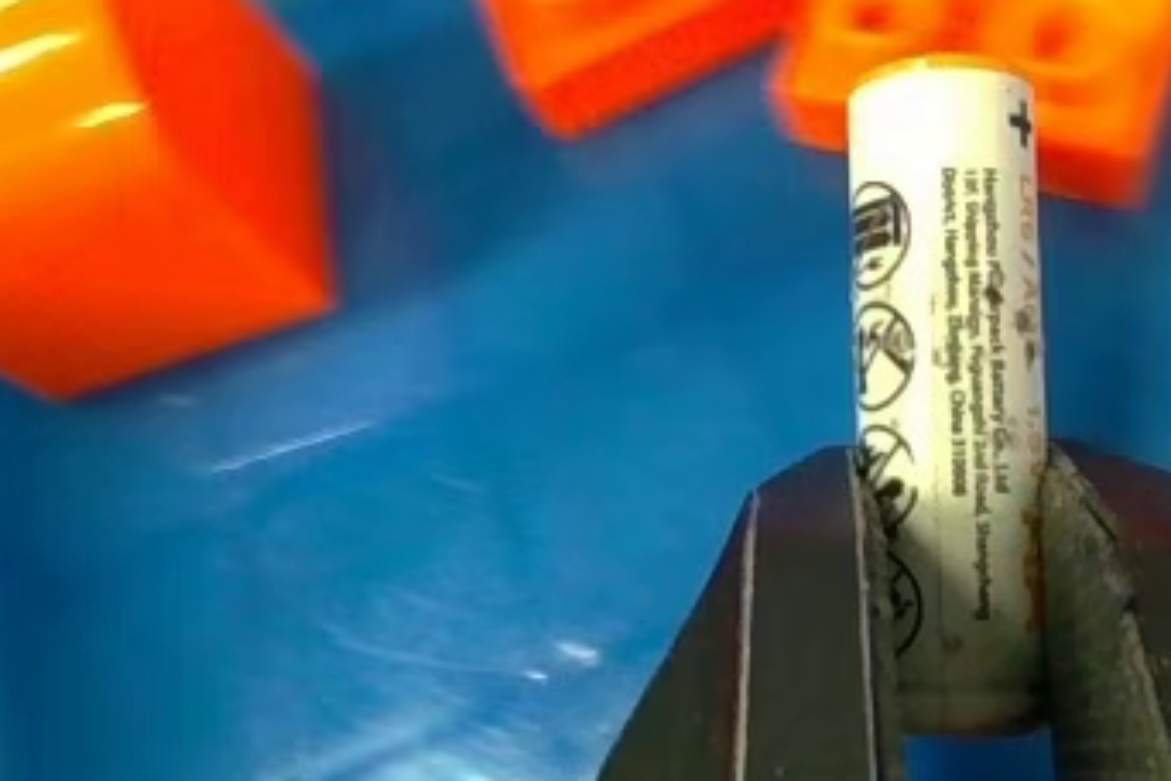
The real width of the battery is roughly 1.3 cm.
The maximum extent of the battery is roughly 4.6 cm.
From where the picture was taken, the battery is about 9.3 cm away.
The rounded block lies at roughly 10.6 cm from the camera.
